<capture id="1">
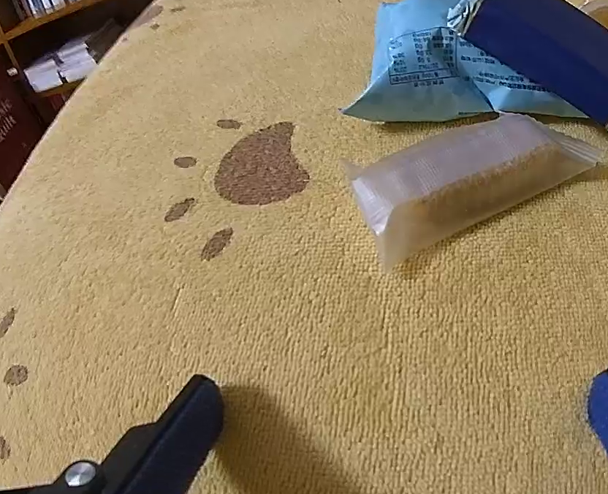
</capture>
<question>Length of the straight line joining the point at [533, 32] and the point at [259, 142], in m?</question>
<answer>0.113 metres.</answer>
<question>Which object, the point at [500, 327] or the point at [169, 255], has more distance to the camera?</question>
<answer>The point at [169, 255].</answer>
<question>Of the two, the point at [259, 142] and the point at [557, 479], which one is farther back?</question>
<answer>The point at [259, 142].</answer>
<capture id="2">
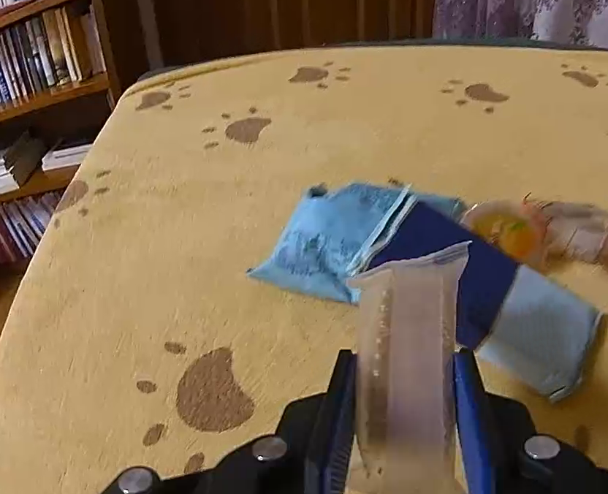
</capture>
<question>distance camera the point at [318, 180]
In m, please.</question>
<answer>0.312 metres.</answer>
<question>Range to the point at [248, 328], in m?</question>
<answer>0.229 metres.</answer>
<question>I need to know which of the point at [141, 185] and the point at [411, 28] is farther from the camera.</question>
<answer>The point at [411, 28].</answer>
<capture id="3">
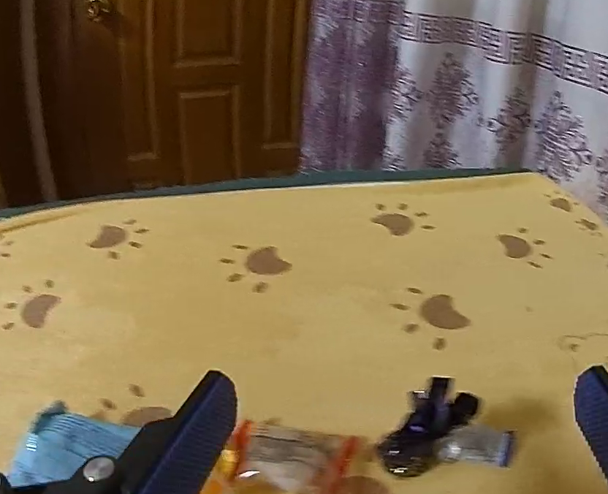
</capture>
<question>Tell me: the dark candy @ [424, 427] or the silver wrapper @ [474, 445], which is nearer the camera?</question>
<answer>The dark candy.</answer>
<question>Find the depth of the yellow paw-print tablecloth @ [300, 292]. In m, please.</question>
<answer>0.385 metres.</answer>
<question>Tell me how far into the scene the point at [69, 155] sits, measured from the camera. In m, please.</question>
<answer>1.226 metres.</answer>
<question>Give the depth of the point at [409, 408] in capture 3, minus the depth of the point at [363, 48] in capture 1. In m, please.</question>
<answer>0.074 metres.</answer>
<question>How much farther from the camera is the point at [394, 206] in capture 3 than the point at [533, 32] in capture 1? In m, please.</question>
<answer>0.378 metres.</answer>
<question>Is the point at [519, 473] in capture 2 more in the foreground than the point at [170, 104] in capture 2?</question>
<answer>Yep.</answer>
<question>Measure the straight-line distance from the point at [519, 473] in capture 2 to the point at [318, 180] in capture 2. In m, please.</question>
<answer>0.263 metres.</answer>
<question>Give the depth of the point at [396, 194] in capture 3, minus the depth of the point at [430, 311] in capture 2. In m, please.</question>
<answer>0.415 metres.</answer>
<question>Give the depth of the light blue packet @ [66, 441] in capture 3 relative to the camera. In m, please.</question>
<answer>0.219 metres.</answer>
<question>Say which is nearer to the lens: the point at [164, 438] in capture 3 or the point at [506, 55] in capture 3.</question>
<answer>The point at [164, 438] in capture 3.</answer>
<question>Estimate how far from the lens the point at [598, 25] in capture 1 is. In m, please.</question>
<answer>0.133 metres.</answer>
